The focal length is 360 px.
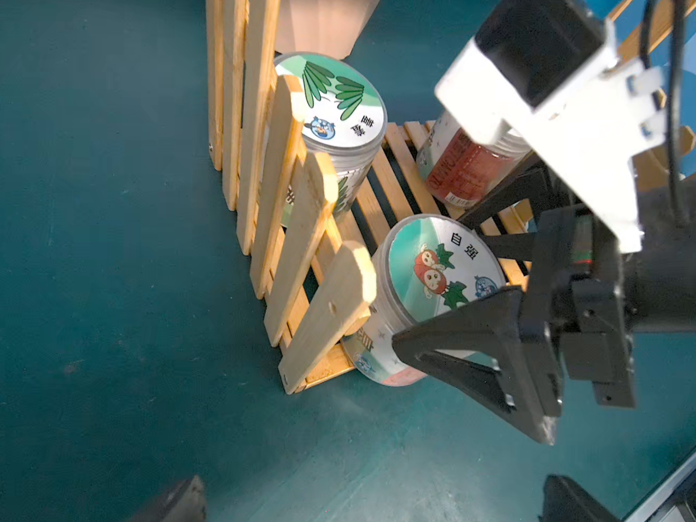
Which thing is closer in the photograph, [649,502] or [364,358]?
[364,358]

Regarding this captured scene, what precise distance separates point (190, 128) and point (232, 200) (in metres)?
0.081

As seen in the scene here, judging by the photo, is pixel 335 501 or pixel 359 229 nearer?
pixel 335 501

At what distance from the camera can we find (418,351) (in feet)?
0.563

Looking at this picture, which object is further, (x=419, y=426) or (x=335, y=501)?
(x=419, y=426)

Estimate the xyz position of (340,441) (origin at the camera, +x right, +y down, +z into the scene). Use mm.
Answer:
(-4, 118, 243)

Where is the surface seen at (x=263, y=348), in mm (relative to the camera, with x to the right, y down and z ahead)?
(-59, 59, 256)

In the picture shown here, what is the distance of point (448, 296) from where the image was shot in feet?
0.608

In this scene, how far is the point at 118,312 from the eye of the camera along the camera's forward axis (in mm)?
241

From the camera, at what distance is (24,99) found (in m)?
0.287

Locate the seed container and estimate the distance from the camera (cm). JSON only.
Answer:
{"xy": [431, 266], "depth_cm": 19.1}

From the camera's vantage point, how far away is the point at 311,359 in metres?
0.180

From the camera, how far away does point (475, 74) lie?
11.8 centimetres

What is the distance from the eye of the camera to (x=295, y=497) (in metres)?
0.222

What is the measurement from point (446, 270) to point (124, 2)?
0.378 m

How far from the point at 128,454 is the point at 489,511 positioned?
0.807 feet

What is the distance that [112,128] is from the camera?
297mm

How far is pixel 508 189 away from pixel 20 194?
1.037 ft

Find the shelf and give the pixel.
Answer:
(256, 157)
